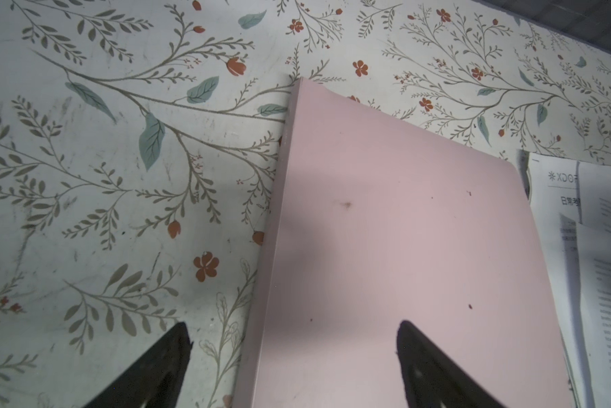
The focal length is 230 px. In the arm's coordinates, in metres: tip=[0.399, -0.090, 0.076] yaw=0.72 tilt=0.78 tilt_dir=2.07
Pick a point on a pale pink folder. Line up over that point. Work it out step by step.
Pale pink folder: at (401, 231)
Going straight down, the gripper lands at: (275, 319)
Gap right in the image ≈ 0.094 m
Gap up in the image ≈ 0.052 m
Image right, in the arm's axes = (cos(yaw), sin(yaw)) = (cos(0.72), sin(0.72)) = (0.752, 0.659)
Image up, in the arm's axes = (-sin(yaw), cos(yaw)) = (-0.659, 0.752)
Move = gap right × image right + gap up × image up = 0.094 × (0.752, 0.659) + 0.052 × (-0.659, 0.752) = (0.036, 0.101) m
New position = tip + move = (0.399, -0.090) + (0.036, 0.101) = (0.435, 0.011) m
Distance to move = √(0.036² + 0.101²) = 0.107 m
Already lined up (within 0.02 m)? 0.107 ≥ 0.02, so no
